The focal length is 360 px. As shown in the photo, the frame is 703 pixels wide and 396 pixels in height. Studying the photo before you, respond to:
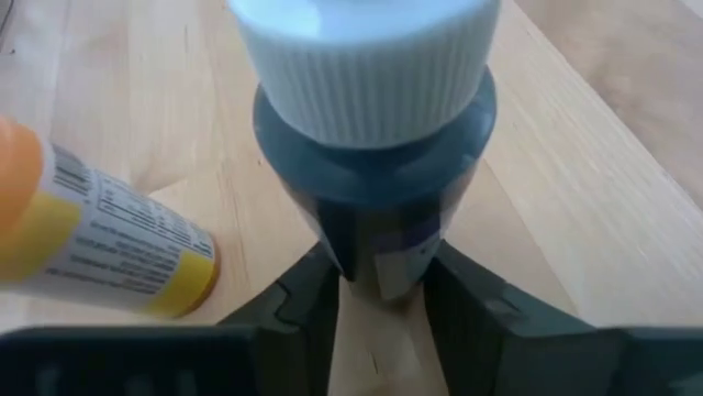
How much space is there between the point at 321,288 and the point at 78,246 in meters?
0.060

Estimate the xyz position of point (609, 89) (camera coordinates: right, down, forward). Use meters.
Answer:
(0.092, -0.038, 0.125)

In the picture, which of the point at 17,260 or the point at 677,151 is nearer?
the point at 17,260

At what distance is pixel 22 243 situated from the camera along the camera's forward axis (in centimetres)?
7.4

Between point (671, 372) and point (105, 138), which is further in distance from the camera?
point (105, 138)

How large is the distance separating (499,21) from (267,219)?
0.412ft

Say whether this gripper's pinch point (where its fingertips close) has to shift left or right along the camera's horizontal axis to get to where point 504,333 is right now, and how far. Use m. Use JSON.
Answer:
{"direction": "right", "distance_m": 0.016}

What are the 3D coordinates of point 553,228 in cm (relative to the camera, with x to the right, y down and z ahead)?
(6.3, 1.0, 11.0)

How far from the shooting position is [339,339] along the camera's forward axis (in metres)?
0.111

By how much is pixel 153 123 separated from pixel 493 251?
0.537 feet

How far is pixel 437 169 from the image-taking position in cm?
4.6

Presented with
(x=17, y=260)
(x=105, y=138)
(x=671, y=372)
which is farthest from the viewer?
(x=105, y=138)

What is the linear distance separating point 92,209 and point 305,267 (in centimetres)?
5.4

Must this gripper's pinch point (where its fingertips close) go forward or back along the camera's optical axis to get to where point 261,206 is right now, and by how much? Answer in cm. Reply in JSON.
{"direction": "forward", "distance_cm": 2.9}

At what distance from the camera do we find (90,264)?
0.089m

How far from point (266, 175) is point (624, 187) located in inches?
4.89

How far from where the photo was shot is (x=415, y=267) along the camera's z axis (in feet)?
0.264

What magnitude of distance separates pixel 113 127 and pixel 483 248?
0.184 metres

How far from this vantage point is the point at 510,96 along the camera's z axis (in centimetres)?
13.4

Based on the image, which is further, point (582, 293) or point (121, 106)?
point (121, 106)

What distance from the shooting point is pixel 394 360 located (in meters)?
0.105

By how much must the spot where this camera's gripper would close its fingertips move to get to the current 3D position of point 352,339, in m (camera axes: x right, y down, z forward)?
(-0.010, 0.026, 0.001)

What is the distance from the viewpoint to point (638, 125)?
0.117m

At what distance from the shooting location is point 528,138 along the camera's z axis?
12.5cm

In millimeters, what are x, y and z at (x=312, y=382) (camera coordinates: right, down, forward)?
(-7, 32, 61)

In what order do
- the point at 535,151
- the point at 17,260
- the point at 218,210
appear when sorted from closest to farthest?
the point at 17,260 → the point at 535,151 → the point at 218,210

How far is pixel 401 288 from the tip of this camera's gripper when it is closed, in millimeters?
17
